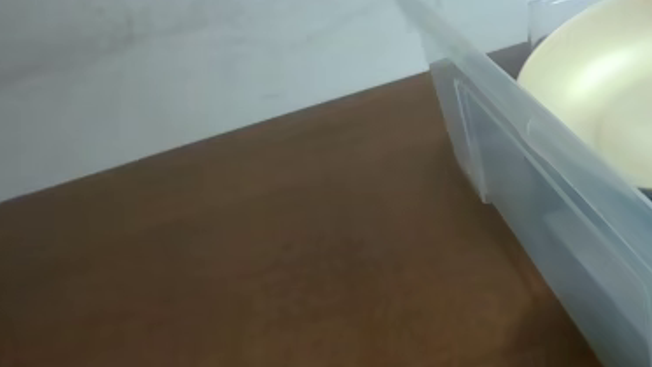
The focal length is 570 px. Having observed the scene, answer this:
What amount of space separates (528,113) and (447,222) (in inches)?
7.36

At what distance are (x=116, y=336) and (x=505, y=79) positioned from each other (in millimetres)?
304

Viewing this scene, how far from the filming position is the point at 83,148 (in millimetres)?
625

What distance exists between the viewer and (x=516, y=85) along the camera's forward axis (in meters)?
0.221

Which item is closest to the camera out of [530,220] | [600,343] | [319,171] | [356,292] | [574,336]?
[600,343]

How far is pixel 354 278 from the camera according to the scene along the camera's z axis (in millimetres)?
366

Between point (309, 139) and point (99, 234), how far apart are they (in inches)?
8.22

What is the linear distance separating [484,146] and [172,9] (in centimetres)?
36.0

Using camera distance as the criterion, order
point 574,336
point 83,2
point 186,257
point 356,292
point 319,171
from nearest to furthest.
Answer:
point 574,336 < point 356,292 < point 186,257 < point 319,171 < point 83,2

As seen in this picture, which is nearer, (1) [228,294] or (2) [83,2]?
(1) [228,294]

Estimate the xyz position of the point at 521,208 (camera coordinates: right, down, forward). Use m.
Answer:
(0.116, 0.015, 0.330)

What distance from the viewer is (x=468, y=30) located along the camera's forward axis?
0.400m

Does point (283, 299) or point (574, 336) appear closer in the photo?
point (574, 336)

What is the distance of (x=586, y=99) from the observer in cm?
38.6

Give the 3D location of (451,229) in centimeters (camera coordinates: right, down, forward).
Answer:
(8.5, 3.1, 37.7)

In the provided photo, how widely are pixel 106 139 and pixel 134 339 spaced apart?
303 millimetres

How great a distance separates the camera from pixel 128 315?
40.4 centimetres

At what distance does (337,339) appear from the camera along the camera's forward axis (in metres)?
0.324

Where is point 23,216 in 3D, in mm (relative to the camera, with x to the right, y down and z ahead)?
(-307, 35, 600)

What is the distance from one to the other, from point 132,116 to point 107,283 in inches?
8.77

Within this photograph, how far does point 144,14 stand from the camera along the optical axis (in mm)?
566

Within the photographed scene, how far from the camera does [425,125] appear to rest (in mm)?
508

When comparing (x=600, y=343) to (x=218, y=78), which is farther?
(x=218, y=78)
